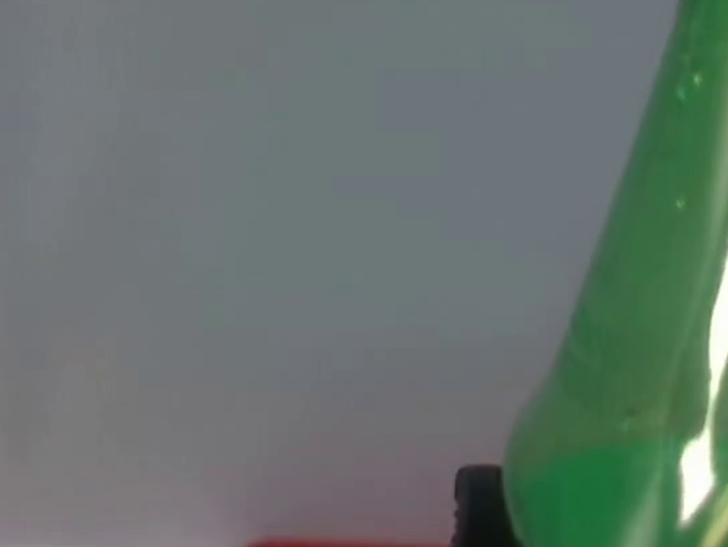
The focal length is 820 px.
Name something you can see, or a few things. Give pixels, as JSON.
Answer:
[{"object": "green bottle", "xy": [656, 366]}]

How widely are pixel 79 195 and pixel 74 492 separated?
18.0 centimetres

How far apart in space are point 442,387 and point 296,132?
16.1 cm

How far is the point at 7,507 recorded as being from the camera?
18.00 inches

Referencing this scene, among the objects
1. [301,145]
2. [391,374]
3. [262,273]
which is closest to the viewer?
[301,145]

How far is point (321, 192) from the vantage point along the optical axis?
0.38m

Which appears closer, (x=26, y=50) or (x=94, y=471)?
(x=26, y=50)

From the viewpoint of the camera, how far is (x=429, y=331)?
423 mm

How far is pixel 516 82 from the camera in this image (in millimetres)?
365

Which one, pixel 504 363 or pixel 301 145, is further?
pixel 504 363

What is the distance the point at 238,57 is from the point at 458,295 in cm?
15.6

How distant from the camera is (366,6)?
347 millimetres

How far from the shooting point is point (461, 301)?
0.42 metres

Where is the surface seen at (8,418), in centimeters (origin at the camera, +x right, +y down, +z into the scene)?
(-18.1, 7.4, 42.0)

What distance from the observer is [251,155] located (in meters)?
0.37

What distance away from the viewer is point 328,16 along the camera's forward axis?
1.142 ft

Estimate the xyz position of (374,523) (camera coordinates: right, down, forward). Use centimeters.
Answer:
(0.6, 15.6, 50.9)

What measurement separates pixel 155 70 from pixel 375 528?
309 millimetres
